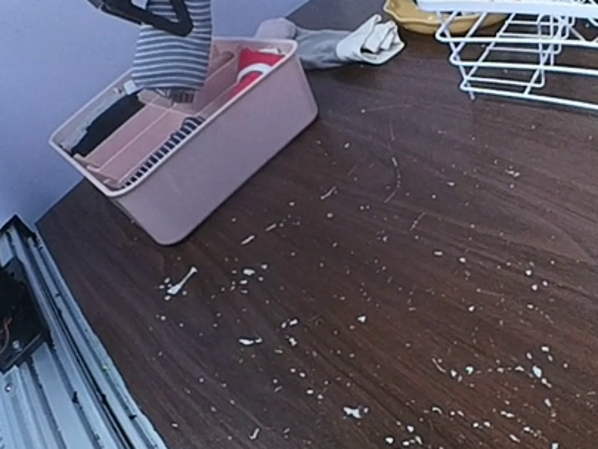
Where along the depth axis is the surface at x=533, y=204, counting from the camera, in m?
0.332

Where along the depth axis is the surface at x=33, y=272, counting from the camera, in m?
0.552

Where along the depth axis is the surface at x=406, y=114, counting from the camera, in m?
0.466

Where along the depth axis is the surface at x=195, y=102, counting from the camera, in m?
0.528

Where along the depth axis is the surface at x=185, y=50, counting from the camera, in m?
0.422

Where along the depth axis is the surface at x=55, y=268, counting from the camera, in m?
0.534

